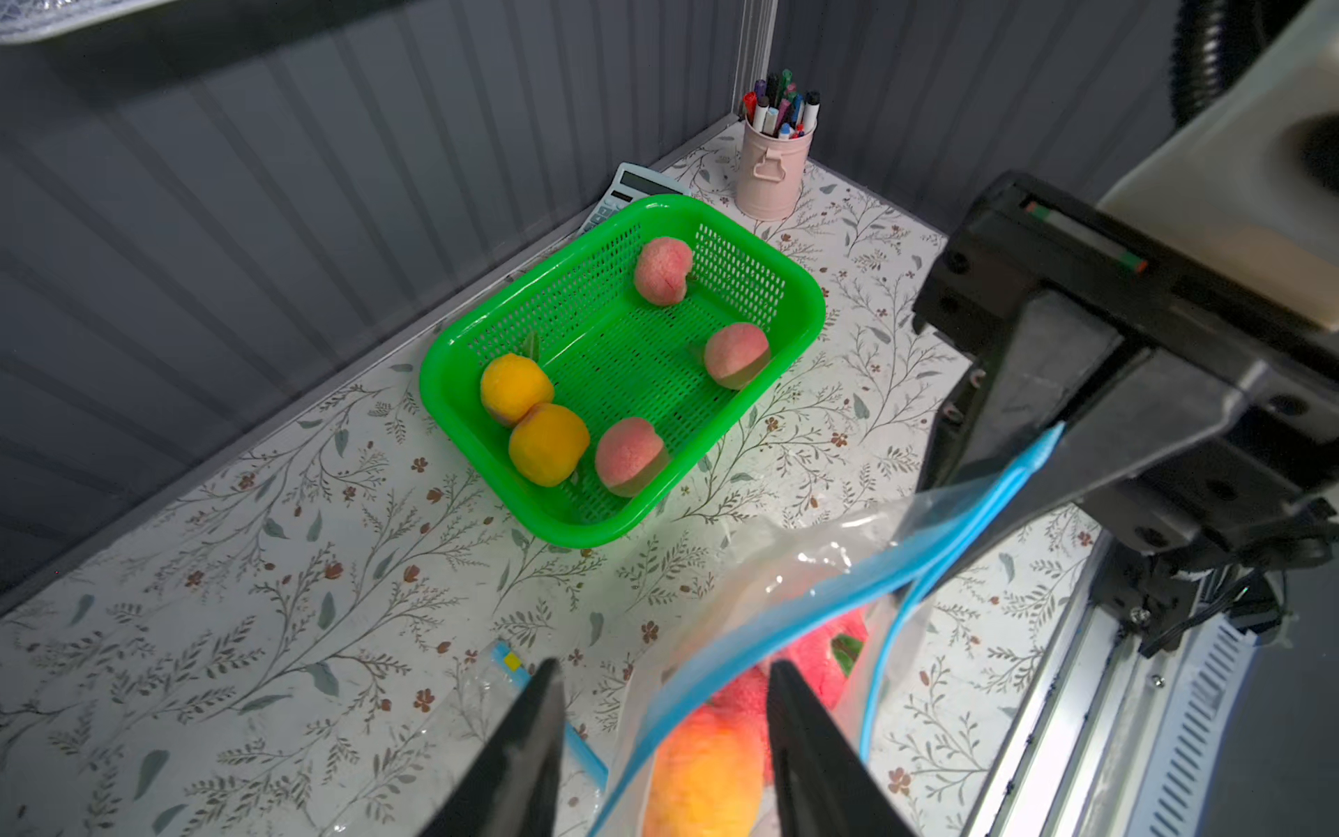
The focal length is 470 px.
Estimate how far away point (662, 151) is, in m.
0.771
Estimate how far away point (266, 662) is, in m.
0.411
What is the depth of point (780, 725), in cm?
8.3
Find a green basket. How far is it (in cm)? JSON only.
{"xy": [435, 376], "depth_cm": 43.5}
